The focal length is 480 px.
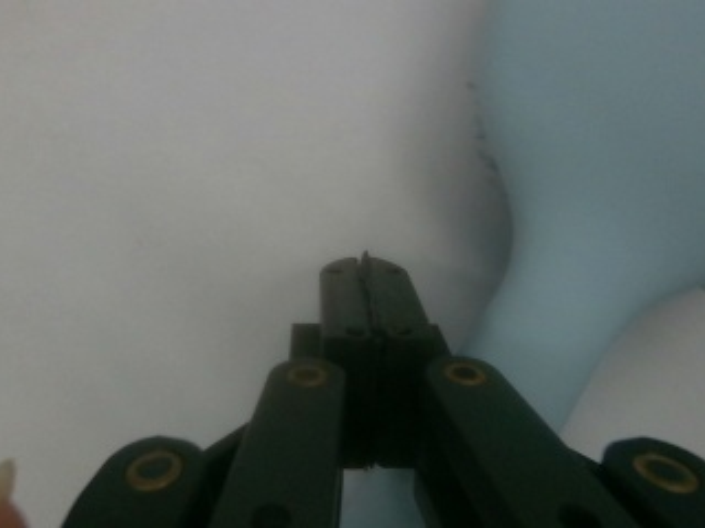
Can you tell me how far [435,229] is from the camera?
0.12 metres

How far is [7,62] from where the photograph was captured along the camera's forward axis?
0.396 feet

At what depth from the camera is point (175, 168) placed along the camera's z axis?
11.8 cm

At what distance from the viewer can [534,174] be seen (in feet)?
0.28

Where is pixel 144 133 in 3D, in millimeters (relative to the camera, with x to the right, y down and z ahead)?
(-53, -34, 119)

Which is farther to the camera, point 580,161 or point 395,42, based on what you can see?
point 395,42

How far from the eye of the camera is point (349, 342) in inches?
2.95

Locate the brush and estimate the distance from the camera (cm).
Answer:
(622, 166), 8.2 cm

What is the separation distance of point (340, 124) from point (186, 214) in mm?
45

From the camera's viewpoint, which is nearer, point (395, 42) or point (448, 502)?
point (448, 502)

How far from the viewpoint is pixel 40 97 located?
12.0 cm

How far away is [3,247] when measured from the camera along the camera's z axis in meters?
0.12

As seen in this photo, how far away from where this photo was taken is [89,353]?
0.386ft

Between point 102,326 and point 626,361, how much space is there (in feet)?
0.41

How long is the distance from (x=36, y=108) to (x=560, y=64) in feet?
0.41

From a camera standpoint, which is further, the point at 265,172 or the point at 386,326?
the point at 265,172

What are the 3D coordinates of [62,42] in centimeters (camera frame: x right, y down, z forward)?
(-7.7, -5.9, 12.0)

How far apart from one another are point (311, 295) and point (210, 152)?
44 mm
